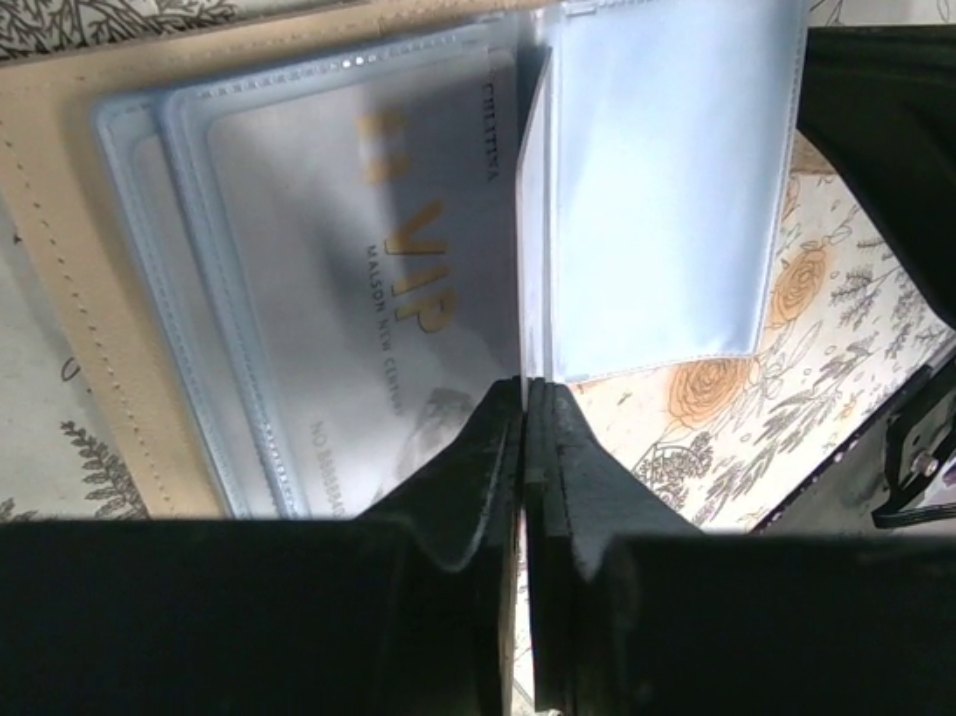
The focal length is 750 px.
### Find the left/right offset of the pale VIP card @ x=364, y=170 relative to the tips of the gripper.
Looks like 29 millimeters to the left.

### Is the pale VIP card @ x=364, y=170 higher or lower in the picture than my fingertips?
In the picture, the pale VIP card @ x=364, y=170 appears higher than the fingertips.

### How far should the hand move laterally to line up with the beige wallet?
67 millimeters to the left.

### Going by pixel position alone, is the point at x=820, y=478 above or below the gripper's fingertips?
The point at x=820, y=478 appears below the gripper's fingertips in the image.

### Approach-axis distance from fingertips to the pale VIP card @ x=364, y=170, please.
I'd say 22 millimeters.

